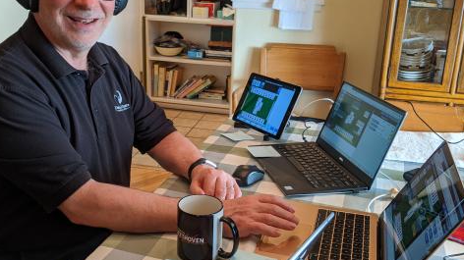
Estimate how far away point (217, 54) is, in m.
4.133
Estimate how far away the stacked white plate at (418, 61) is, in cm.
270.7
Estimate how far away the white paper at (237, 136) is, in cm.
161.2
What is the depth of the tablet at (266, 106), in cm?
161.5
